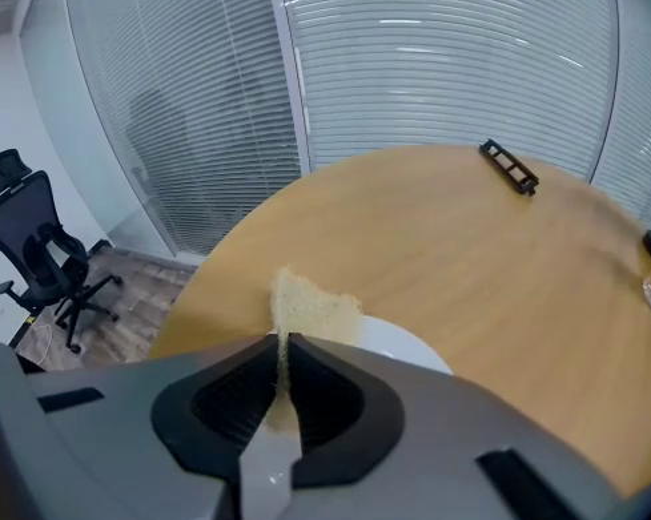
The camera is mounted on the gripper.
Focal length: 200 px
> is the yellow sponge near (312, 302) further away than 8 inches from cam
no
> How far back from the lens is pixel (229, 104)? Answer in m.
Depth: 0.500 meters.
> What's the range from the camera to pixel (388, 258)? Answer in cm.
It's roughly 19.7 centimeters from the lens.
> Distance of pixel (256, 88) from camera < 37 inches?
yes
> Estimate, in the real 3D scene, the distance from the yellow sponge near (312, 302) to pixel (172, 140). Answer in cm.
My estimate is 94.4 centimeters.
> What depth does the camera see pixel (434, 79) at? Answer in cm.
It's roughly 38.3 centimeters from the lens.
